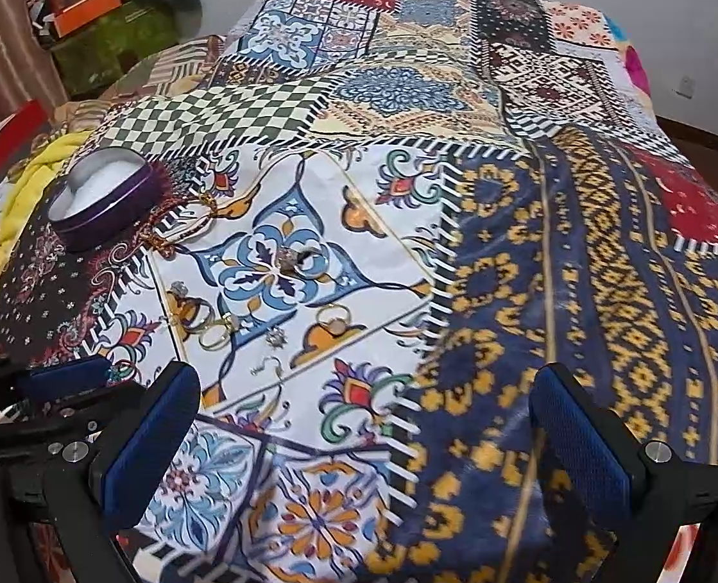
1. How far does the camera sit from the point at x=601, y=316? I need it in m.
about 0.147 m
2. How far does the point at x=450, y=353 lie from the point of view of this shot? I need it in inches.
about 6.5 in
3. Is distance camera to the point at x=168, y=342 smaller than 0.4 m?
yes
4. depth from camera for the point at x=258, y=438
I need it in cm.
about 17.1 cm
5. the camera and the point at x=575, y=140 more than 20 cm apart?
yes
